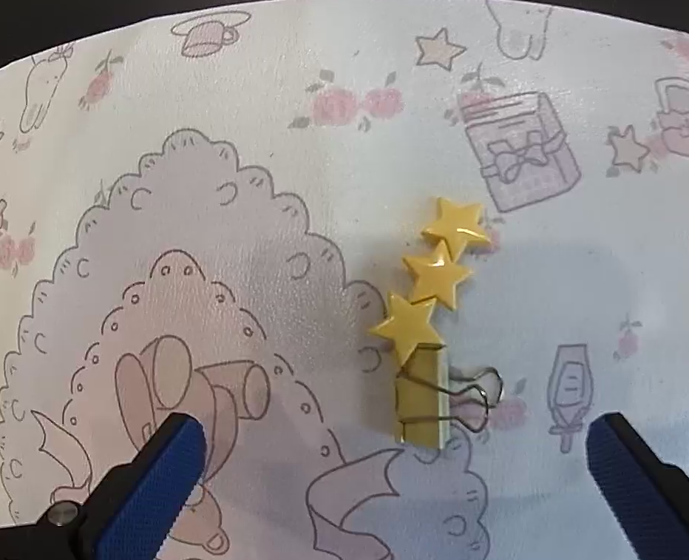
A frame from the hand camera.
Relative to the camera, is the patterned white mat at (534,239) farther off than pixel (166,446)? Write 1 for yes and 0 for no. 1
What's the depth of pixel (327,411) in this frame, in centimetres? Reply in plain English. The range from the camera to pixel (327,411) is 15.3 cm.
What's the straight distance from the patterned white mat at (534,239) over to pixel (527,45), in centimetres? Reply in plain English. Going straight from the patterned white mat at (534,239) to pixel (527,45) covers 7.9 cm.
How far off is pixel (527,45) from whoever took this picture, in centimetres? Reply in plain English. The distance from the camera to pixel (527,45) is 15.2 cm.
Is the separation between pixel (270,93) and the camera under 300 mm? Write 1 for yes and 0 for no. 1
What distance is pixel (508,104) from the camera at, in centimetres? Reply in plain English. In this image, the depth of pixel (508,104) is roughly 15.1 cm.
